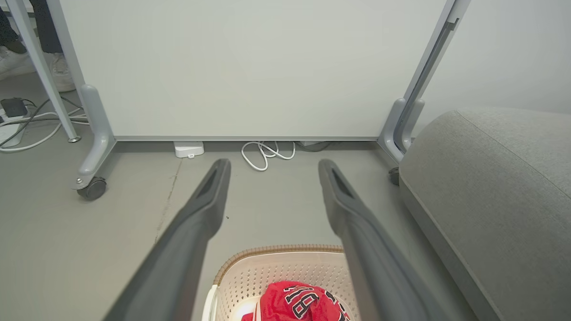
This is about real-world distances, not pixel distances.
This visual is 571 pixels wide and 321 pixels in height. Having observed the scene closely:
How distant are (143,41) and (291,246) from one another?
0.587m

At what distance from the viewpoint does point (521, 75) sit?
0.792 metres

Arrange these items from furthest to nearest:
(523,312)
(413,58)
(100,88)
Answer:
(413,58)
(100,88)
(523,312)

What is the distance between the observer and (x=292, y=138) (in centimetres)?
82.0

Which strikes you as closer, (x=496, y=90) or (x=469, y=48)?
(x=469, y=48)

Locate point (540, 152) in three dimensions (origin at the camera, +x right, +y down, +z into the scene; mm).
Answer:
(443, -13, 386)

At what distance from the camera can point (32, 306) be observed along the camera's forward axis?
409 mm

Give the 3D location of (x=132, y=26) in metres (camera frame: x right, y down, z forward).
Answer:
(-0.363, -0.318, 0.519)

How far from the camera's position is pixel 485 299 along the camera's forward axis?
412 millimetres

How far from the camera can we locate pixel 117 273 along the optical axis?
47.8cm

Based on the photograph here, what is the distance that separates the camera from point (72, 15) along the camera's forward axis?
18.95 inches

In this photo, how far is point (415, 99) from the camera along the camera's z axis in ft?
2.623

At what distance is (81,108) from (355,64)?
1092 millimetres

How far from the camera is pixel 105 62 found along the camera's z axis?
55.8 cm

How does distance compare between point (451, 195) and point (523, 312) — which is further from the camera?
point (451, 195)

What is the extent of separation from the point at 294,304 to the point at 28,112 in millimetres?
1179

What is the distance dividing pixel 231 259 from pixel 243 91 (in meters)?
0.470

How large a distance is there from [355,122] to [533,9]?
62.0 cm

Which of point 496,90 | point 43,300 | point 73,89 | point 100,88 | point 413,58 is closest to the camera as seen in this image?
point 43,300

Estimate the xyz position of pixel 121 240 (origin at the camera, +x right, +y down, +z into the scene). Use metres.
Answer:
(-0.383, 0.186, 0.534)

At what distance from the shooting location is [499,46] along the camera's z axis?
2.318 feet

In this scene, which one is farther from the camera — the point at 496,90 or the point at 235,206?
the point at 496,90

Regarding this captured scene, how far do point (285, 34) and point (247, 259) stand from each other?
0.538 m
